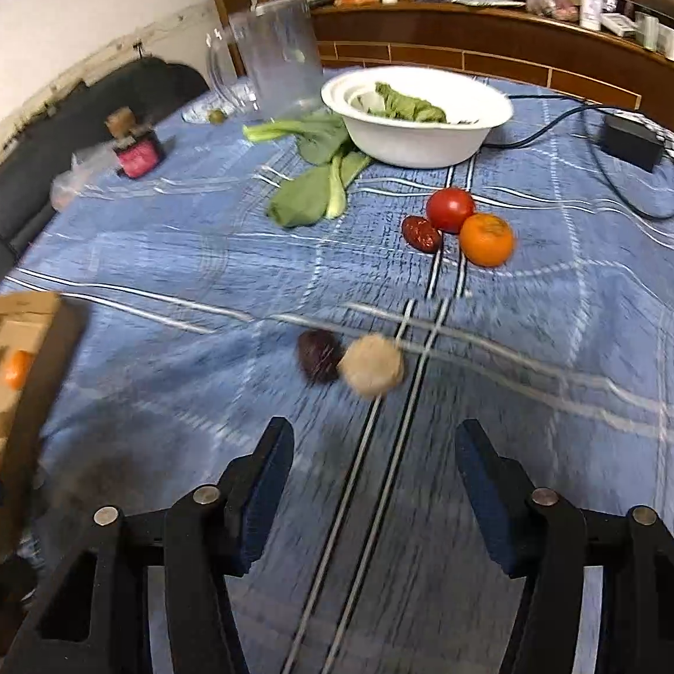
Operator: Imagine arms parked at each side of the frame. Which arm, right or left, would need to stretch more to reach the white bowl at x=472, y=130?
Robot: Left.
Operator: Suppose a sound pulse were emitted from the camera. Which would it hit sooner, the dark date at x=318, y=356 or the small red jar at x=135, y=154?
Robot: The dark date.
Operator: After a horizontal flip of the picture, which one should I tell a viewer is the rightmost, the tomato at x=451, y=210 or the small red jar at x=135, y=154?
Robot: The small red jar.
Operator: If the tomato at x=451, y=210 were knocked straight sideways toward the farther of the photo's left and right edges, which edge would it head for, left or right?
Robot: Left.
